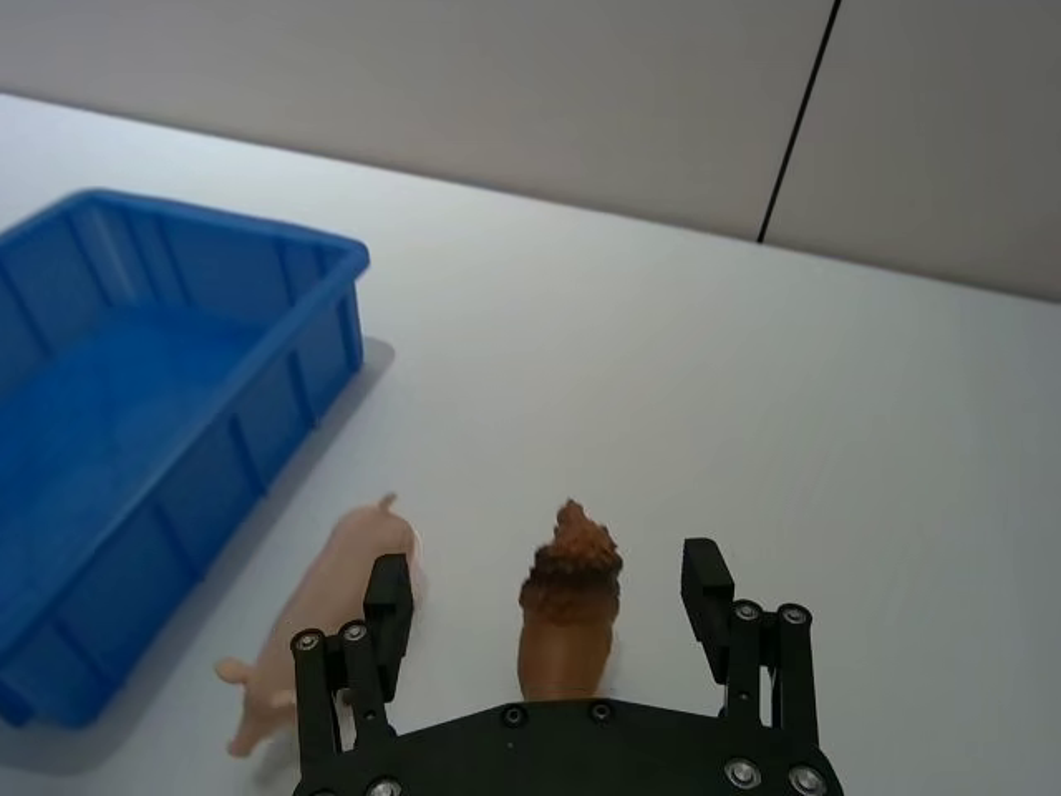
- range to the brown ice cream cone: 0.21 metres
